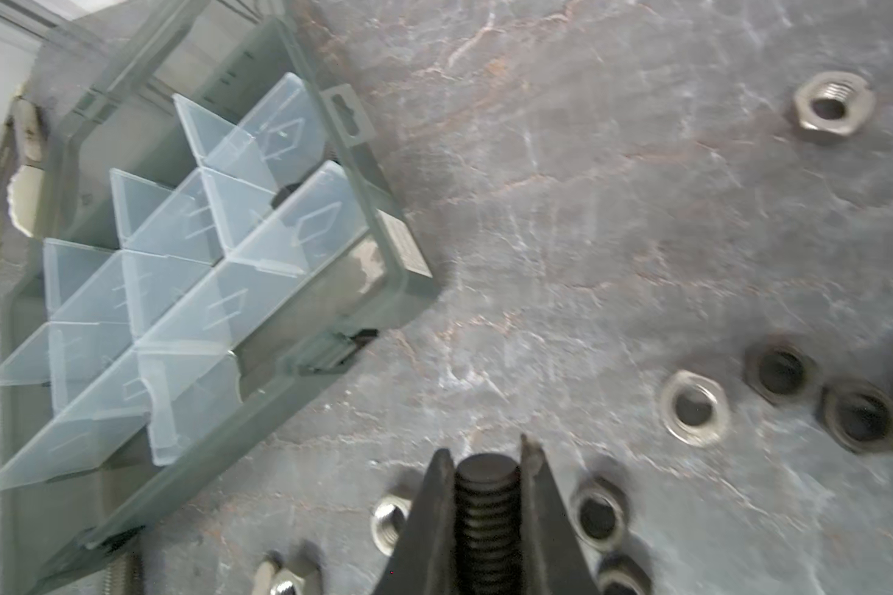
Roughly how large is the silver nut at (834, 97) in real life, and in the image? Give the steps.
True size ≈ 2.7 cm
Opposite edges: (830, 71), (841, 139)
Apparent size = √((841 − 830)² + (139 − 71)²) = 69 px
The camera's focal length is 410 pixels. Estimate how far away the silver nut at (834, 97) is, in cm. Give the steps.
Distance = focal length × true size ÷ apparent size = 410 × 2.7 ÷ 69 = 16.0 cm
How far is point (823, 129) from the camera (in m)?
0.16
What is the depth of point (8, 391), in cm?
28.0
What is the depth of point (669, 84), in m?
0.20
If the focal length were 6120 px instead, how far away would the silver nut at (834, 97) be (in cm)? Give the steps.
Distance = focal length × true size ÷ apparent size = 6120 × 2.7 ÷ 69 = 239.5 cm
